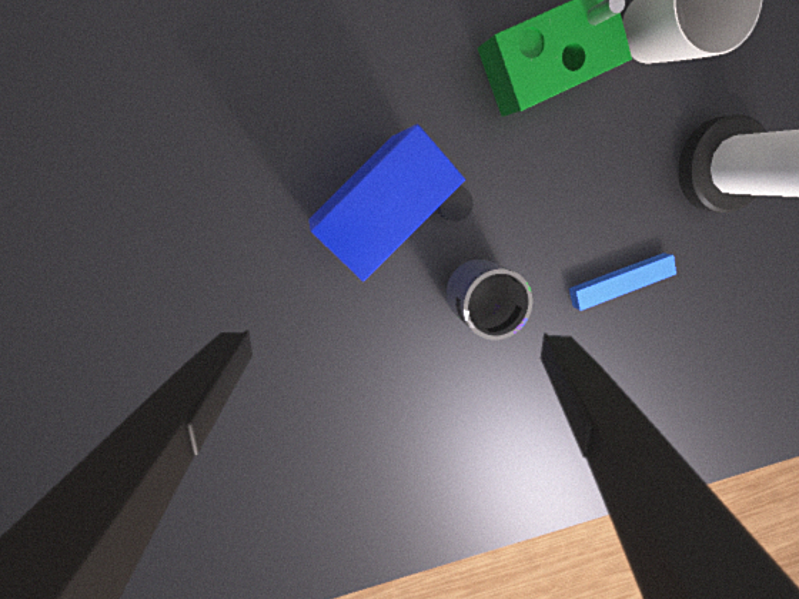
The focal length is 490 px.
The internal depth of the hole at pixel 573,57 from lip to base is 0.020 m.
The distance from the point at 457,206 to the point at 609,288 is 0.173 m.
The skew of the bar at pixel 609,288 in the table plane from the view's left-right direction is 18°.
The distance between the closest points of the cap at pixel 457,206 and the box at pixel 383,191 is 0.013 m.
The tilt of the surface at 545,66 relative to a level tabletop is 0°.
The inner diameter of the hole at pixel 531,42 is 0.022 m.
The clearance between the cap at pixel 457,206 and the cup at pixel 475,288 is 0.040 m.
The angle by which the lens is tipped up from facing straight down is 17°.
